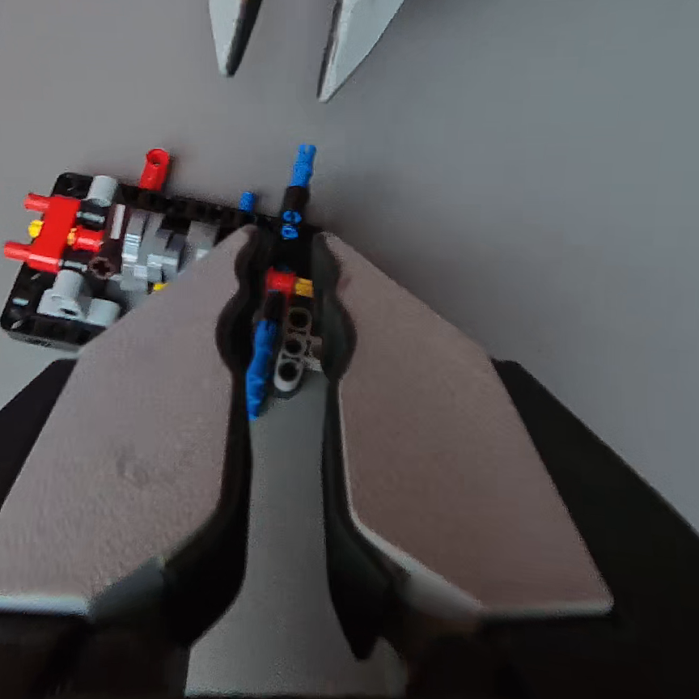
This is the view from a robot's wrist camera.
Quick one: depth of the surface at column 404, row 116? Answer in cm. Estimated at 23.5 centimetres.
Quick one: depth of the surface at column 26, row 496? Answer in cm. Estimated at 7.3 centimetres.
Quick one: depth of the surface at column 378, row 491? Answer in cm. Estimated at 7.8 centimetres.
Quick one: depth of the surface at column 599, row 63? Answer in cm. Estimated at 25.6 centimetres.
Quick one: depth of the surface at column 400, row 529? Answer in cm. Estimated at 7.4 centimetres.
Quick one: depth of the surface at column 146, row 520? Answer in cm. Estimated at 7.2 centimetres.
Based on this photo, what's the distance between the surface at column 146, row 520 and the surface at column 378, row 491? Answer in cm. Best guess: 2.6 centimetres.
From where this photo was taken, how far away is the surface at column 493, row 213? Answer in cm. Around 22.6 centimetres.
